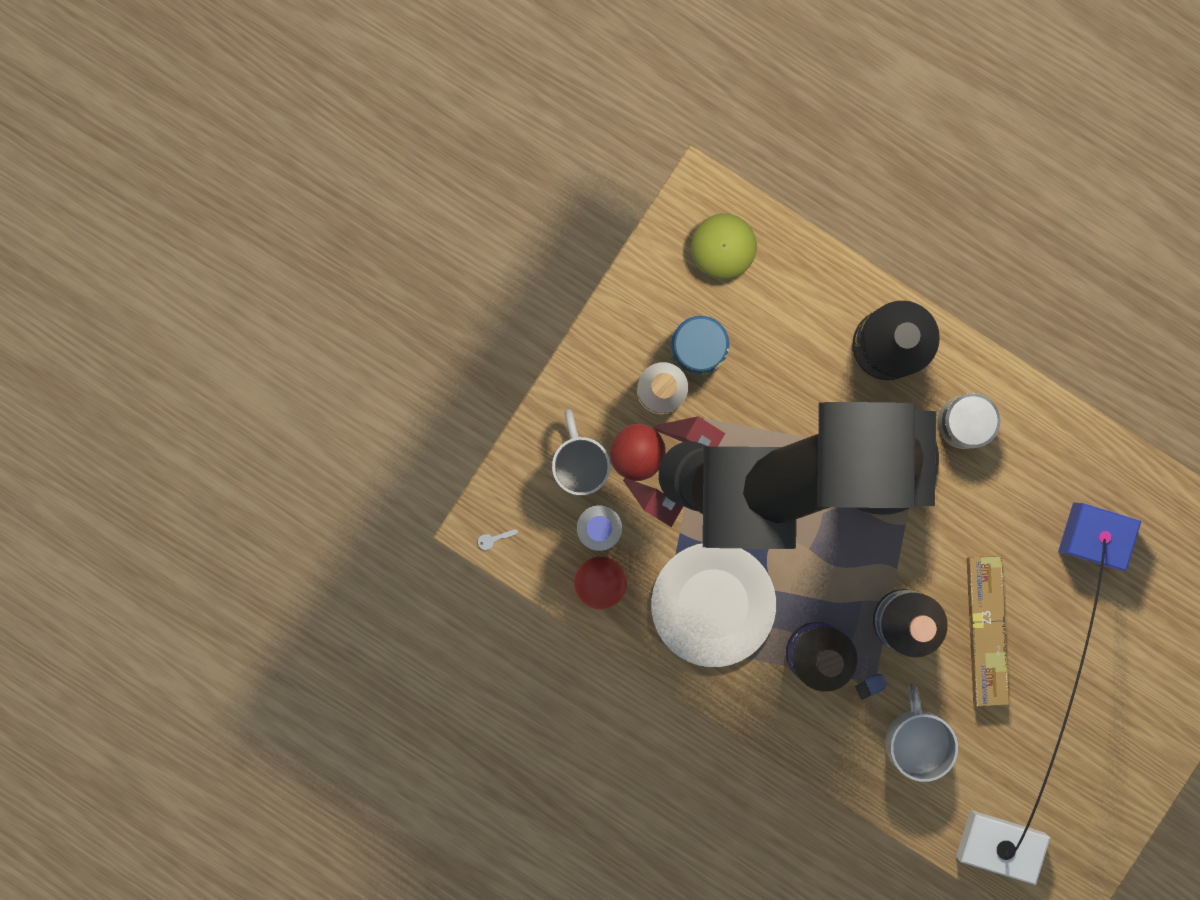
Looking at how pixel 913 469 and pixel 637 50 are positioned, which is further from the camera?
pixel 637 50

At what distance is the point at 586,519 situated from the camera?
188.95 inches

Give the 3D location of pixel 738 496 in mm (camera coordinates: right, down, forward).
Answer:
(153, 51, 4431)

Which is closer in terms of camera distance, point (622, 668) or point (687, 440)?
point (687, 440)

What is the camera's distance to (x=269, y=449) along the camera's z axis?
18.270 feet

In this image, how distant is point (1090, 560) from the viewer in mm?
4843

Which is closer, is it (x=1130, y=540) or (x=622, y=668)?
(x=1130, y=540)

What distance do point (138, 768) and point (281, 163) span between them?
86.2cm

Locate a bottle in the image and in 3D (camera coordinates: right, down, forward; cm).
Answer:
(821, 656), at (25.6, 23.8, 463.3)

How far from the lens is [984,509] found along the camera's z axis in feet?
16.194

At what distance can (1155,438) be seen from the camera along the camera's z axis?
5.569m

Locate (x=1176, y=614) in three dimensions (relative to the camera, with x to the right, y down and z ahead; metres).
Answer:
(0.708, 0.202, 4.935)

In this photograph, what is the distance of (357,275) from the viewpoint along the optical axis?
18.276ft

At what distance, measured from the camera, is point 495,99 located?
18.282 ft

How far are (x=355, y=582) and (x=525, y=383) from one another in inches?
14.28

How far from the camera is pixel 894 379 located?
490.8 centimetres

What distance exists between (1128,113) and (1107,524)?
3.068ft

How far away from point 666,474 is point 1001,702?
580mm

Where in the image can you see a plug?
(871, 686)
